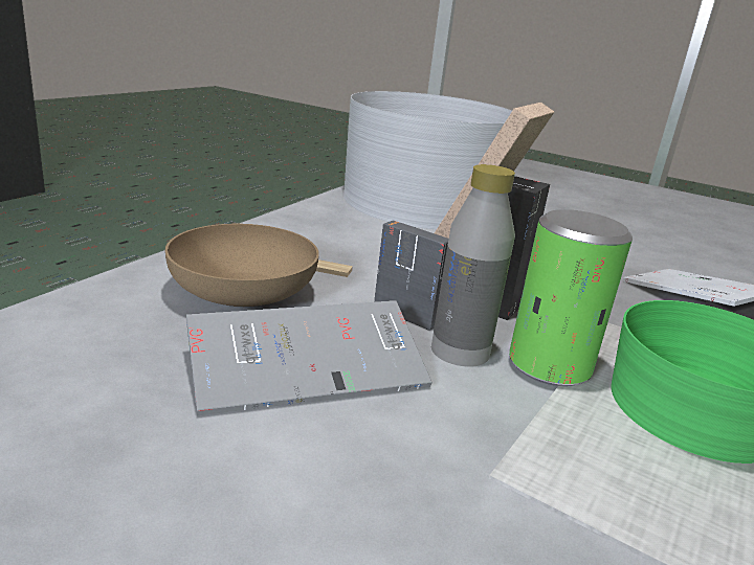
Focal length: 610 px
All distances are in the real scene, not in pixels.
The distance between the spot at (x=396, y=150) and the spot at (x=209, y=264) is 286 mm.
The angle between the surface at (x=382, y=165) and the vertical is 1°.
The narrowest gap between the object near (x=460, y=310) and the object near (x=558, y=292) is 14 mm.
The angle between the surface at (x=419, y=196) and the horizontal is 89°.
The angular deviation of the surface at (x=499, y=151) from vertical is 1°.
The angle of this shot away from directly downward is 66°.
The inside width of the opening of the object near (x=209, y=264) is 128 mm.
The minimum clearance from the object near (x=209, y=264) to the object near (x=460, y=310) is 113 mm.
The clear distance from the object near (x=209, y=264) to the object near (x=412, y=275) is 53 mm.
